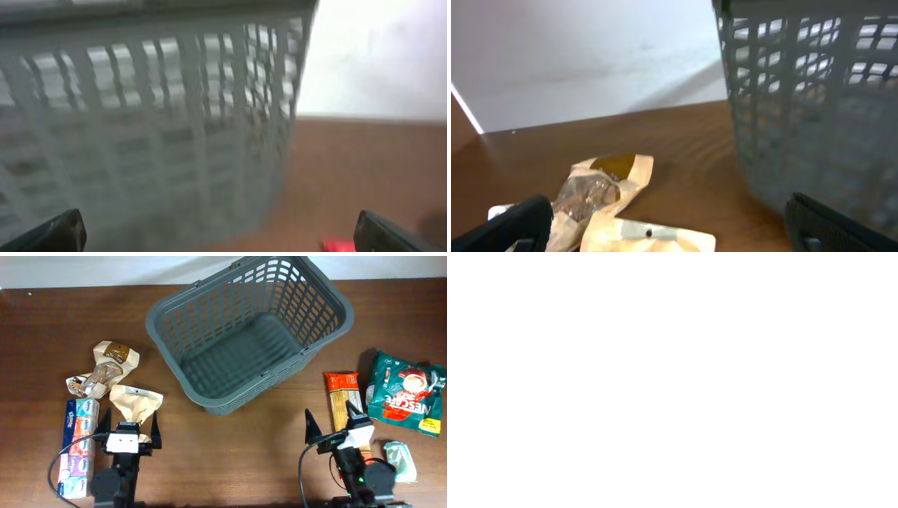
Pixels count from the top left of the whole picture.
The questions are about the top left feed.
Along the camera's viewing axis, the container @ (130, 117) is 8 inches out.
